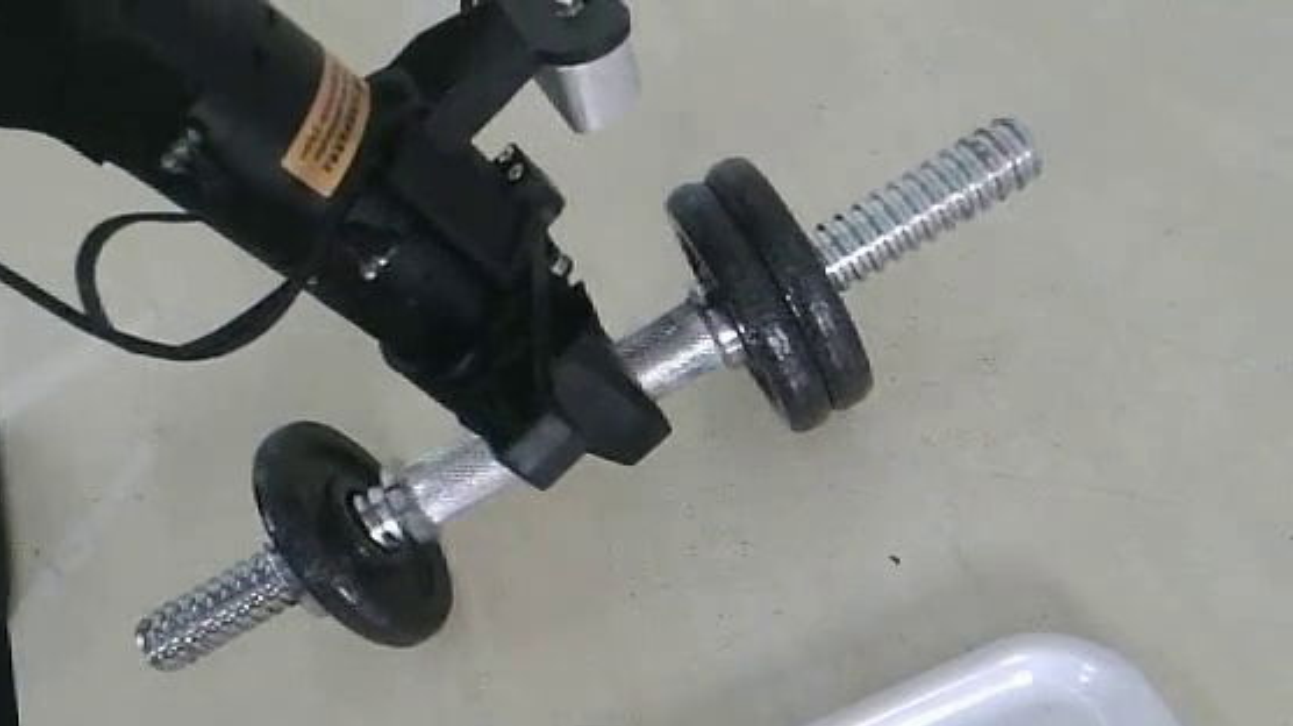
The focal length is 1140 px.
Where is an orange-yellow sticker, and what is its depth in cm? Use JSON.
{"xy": [331, 126], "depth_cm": 28.2}
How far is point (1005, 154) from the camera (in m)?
0.327
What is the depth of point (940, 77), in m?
0.501
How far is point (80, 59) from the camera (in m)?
0.255
